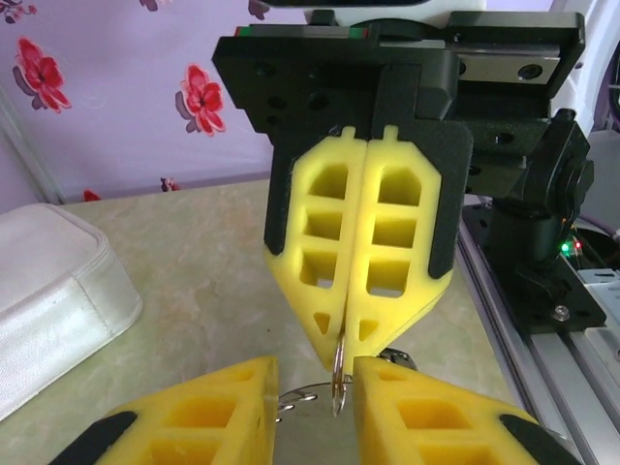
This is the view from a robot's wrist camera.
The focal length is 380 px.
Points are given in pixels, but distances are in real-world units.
> Please estimate how far the spot at pixel (294,40) lies from the spot at pixel (262,289).
Somewhere around 13.4 inches.
> the depth at the spot at pixel (462,259)?
Roughly 16.4 inches from the viewpoint.
> Work out which of the spot at pixel (294,40) and the spot at pixel (124,47) is closer to the camera.
The spot at pixel (294,40) is closest.
> What distance is the spot at pixel (164,360) from the camera at?
That's 14.3 inches.
